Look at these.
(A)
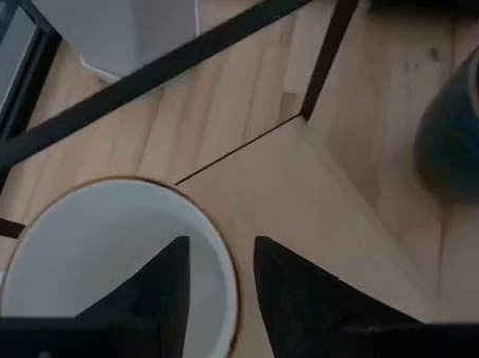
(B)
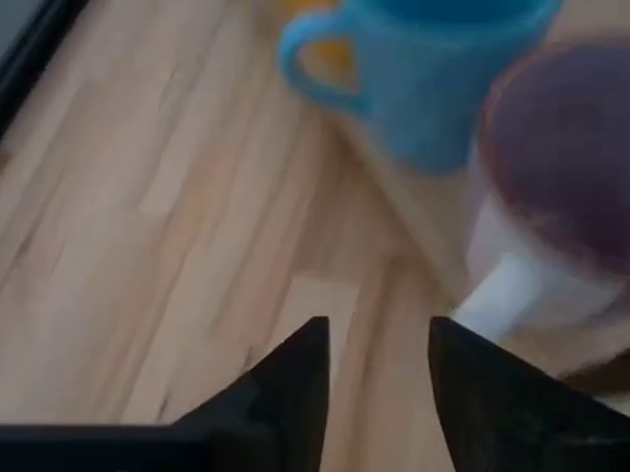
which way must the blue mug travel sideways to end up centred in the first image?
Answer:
left
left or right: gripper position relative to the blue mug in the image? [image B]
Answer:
left
